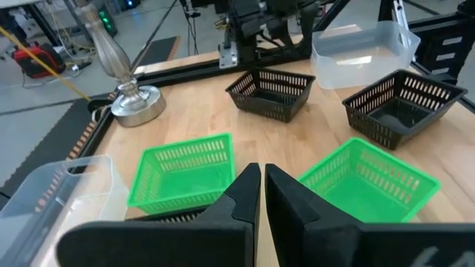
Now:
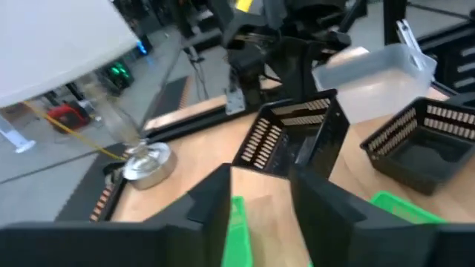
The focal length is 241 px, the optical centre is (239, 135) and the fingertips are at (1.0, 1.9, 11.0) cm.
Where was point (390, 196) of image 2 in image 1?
[362, 141]
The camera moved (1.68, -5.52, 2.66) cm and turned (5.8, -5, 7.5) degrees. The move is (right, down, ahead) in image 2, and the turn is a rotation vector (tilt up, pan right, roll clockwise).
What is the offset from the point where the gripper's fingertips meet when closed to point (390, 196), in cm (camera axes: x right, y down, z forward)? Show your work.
In image 1: (362, 141)
Lens distortion: small
Corrected for the turn = (362, 141) rotated by (-5.8, 5, -7.5) degrees = (392, 148)
Disparity in y = 148 - 196 = -48 px
Pixels from centre = 148 - 135 = 13 px
Depth = (focal length * move down - pixels from centre * move ahead) / disparity = (241 * (-5.52) - 13 * 2.66) / (-48) = (-1330.32 - 34.58) / (-48) = -1364.9 / (-48) = 28.4 cm
Right of the camera ≈ 18.1 cm
Down from the camera ≈ 7.2 cm
Offset = (right, down, depth) - fingertips = (18.1, 7.2, 28.4) - (1.0, 1.9, 11.0) = (17.1, 5.3, 17.4) cm
If I closed now, would that point be between the fingertips? no
